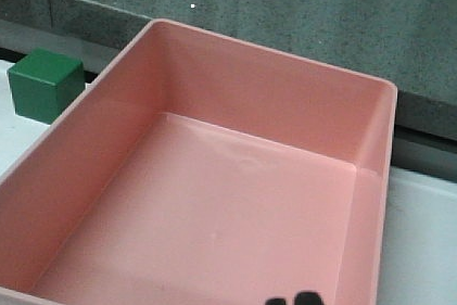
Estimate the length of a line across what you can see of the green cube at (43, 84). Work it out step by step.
Physical size ≈ 6.5 cm
Edge pixels: (34, 118), (53, 53)
Apparent size = √((53 − 34)² + (118 − 53)²) = 68 px
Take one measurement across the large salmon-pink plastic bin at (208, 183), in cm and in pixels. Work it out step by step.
Physical size ≈ 23.7 cm
Edge pixels: (9, 172), (377, 273)
Apparent size = √((377 − 9)² + (273 − 172)²) = 382 px
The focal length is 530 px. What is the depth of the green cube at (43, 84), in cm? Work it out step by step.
Distance from the camera = focal length × physical size / apparent size = 530 × 6.5 / 68 = 50.7 cm
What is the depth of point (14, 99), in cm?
51.1
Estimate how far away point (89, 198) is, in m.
0.443
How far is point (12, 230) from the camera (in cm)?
34.6
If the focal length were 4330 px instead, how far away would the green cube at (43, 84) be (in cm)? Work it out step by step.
Distance from the camera = focal length × physical size / apparent size = 4330 × 6.5 / 68 = 413.9 cm
